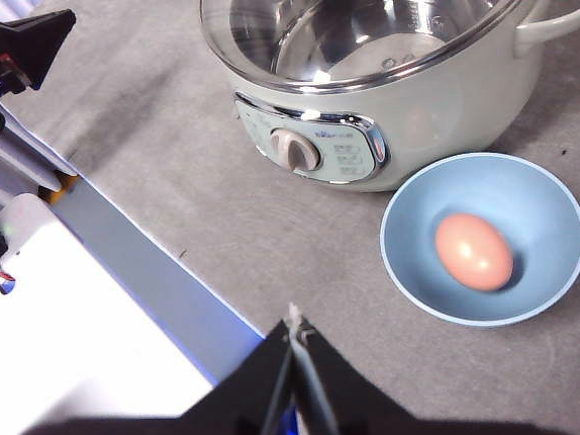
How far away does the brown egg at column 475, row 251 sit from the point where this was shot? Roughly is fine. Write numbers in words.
thirty centimetres
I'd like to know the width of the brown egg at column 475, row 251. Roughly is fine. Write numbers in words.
six centimetres
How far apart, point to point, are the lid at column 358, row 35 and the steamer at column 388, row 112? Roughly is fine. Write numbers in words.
twenty centimetres
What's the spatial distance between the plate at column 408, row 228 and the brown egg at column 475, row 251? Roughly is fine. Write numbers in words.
five centimetres
